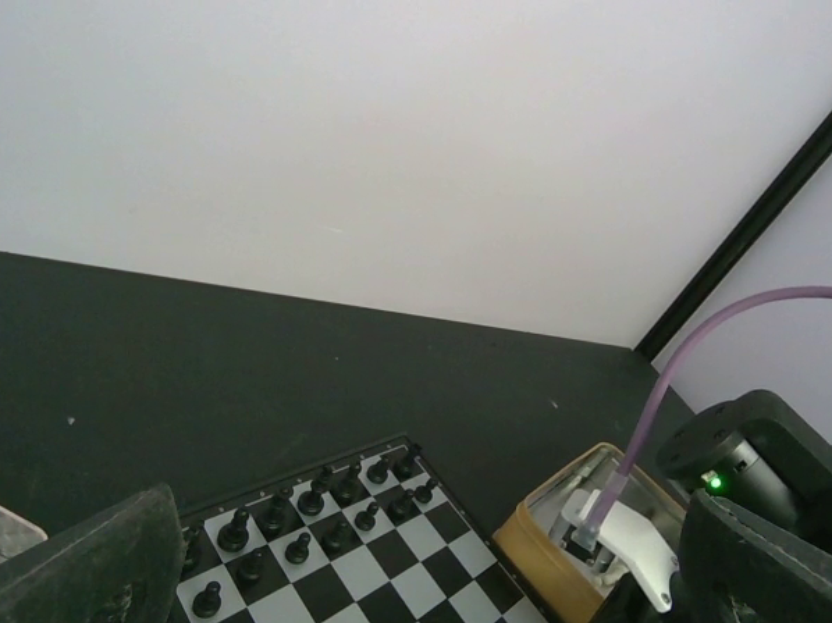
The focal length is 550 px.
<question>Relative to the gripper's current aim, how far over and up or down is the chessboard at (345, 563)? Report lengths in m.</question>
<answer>Adjust 0.062 m left and 0.234 m down.</answer>
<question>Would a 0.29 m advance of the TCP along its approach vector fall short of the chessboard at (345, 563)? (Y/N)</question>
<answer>N</answer>
